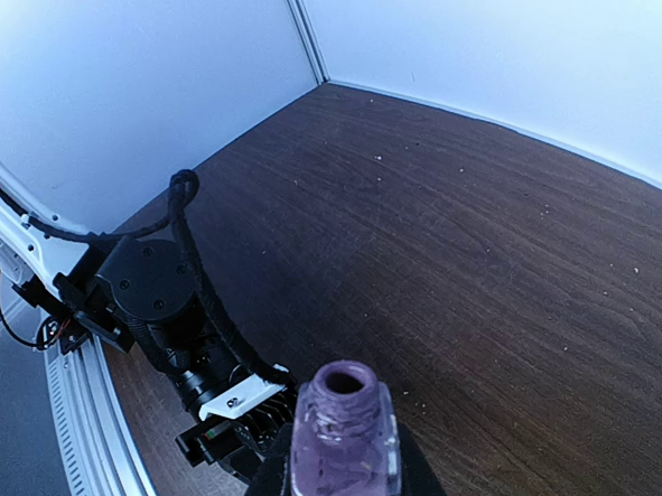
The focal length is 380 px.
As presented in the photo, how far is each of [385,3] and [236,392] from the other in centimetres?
69.0

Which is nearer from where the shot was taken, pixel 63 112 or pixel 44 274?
pixel 44 274

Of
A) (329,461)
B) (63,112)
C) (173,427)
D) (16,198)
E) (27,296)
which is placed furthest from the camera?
(63,112)

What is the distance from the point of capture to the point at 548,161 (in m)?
0.482

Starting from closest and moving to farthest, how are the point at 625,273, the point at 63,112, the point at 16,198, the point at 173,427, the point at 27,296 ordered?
the point at 16,198 < the point at 625,273 < the point at 173,427 < the point at 27,296 < the point at 63,112

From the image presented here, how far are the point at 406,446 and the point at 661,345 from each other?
36.8 cm

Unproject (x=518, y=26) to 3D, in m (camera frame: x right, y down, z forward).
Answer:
(0.275, -0.325, 0.446)

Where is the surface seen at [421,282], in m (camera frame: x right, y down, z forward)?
(0.101, 0.039, 0.416)

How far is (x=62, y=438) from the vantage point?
39.6 cm

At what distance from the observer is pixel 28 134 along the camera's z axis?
0.566 meters

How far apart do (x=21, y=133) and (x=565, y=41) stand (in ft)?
3.116

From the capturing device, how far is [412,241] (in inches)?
18.13

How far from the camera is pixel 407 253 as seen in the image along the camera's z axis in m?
0.452

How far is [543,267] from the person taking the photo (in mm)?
377

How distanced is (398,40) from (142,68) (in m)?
0.521

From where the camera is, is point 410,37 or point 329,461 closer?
point 329,461

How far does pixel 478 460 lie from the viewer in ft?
0.896

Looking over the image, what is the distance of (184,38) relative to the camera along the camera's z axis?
0.684 metres

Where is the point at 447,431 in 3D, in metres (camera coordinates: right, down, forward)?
(0.103, 0.164, 0.300)

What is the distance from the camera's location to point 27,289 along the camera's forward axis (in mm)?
460

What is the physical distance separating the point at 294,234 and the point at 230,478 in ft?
1.086

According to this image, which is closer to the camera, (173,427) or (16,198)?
(16,198)

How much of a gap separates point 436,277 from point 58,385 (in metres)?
0.577
